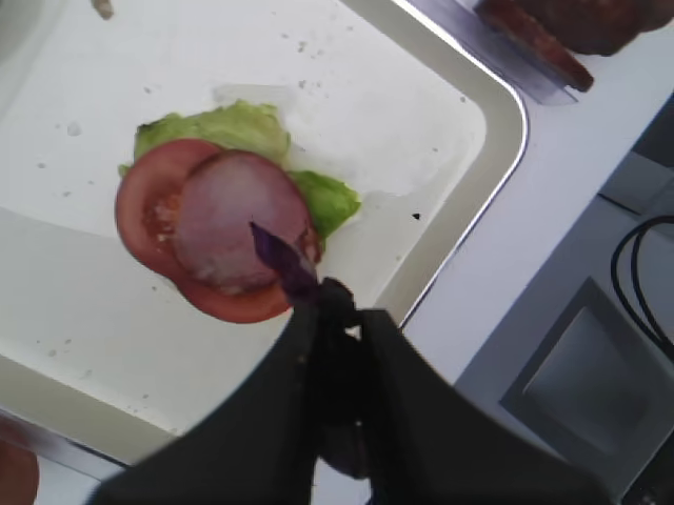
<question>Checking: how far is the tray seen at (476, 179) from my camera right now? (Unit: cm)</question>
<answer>26.0 cm, roughly.</answer>
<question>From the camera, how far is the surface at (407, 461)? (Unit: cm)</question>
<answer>It's roughly 6.1 cm from the lens.</answer>
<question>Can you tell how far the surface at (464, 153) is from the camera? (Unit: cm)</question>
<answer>26.5 cm, roughly.</answer>
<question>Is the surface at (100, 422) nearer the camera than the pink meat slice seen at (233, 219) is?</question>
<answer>No.</answer>
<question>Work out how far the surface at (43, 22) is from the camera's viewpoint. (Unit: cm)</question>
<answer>Maybe 22.5 cm.</answer>
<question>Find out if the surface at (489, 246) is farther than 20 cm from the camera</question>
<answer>Yes.</answer>
